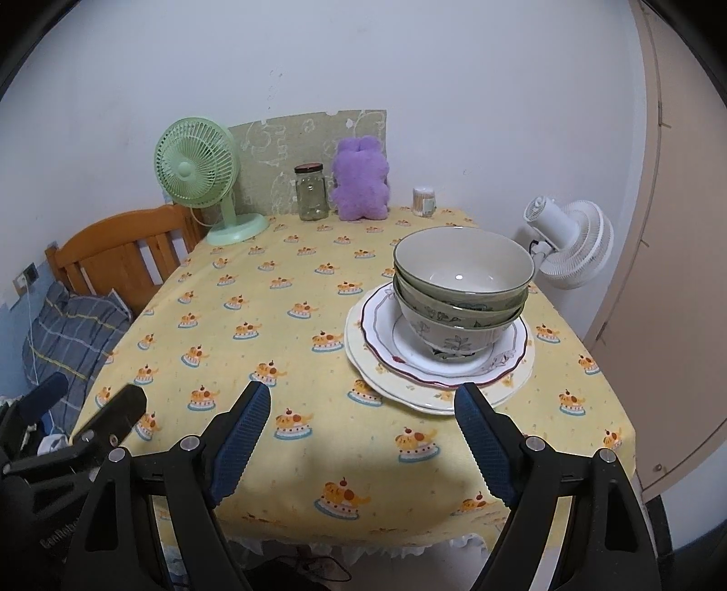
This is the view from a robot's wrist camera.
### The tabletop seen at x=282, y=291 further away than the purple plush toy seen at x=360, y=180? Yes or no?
No

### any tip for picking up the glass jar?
Grip it gently around the body and keep it upright, since glass can slip or break.

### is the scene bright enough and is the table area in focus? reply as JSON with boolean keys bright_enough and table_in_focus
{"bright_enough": true, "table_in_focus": true}

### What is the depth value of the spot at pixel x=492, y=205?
Approx. 75.8 centimeters

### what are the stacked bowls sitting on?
stacked plates

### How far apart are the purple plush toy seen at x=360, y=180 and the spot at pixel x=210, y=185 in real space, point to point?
Approx. 34.4 centimeters

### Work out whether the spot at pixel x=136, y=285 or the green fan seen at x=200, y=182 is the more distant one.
The spot at pixel x=136, y=285

